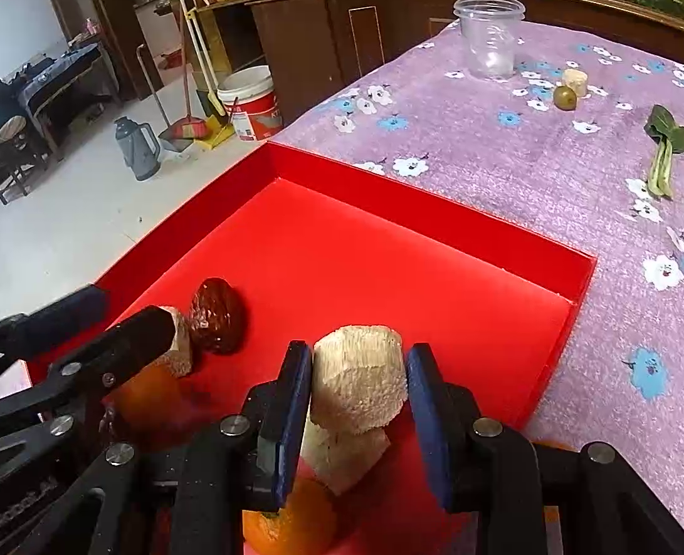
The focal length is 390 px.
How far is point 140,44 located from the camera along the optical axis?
2704mm

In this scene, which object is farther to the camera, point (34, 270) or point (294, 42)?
point (34, 270)

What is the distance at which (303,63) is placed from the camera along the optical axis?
4.594 feet

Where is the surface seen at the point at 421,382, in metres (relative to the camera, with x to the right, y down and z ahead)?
(0.021, 0.028, 0.099)

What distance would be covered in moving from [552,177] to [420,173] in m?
0.098

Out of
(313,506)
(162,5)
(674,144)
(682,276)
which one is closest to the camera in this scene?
(313,506)

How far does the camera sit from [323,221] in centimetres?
25.0

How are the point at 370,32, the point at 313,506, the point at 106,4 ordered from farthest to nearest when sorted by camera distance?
the point at 106,4 > the point at 370,32 > the point at 313,506

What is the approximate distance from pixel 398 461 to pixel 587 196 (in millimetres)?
210

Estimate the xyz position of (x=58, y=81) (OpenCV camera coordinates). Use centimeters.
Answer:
(-250.2, -164.4, 234.7)

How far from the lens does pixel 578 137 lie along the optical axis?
0.263 meters

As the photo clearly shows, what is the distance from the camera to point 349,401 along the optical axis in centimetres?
11.9

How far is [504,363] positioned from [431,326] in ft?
0.134

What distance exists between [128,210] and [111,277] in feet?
5.925

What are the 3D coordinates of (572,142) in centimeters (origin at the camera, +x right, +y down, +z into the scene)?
(18.9, -10.9, 26.0)

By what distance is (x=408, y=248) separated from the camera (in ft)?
0.728

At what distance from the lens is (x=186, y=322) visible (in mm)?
198

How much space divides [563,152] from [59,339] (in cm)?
34.6

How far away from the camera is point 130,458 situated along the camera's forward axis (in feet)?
0.223

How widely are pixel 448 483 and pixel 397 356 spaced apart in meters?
0.058

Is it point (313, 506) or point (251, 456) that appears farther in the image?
point (313, 506)

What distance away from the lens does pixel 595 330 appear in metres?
0.165

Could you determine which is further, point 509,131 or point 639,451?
point 509,131
